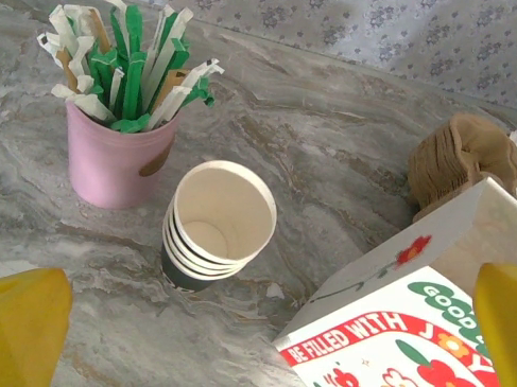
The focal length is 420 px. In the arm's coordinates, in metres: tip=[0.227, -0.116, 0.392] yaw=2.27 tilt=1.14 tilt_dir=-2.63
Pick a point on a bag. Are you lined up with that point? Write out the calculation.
Bag: pixel (450, 244)
Going straight down, the gripper lands: below the image
Error right in the image: about 0.160 m
Error up in the image: about 0.073 m
Image right, in the arm's axes = (cos(yaw), sin(yaw)) = (cos(2.27), sin(2.27)) = (-0.644, 0.765)
Image up, in the arm's axes = (-sin(yaw), cos(yaw)) = (-0.765, -0.644)
Move = error right * image right + error up * image up = 0.160 * (-0.644, 0.765) + 0.073 * (-0.765, -0.644) = (-0.159, 0.075) m
Target = tip + move = (0.227, -0.116) + (-0.159, 0.075) = (0.068, -0.041) m
Distance to move = sqrt((-0.159)^2 + 0.075^2) = 0.176 m
Lined up (within 0.02 m)? 0.176 >= 0.02, so no
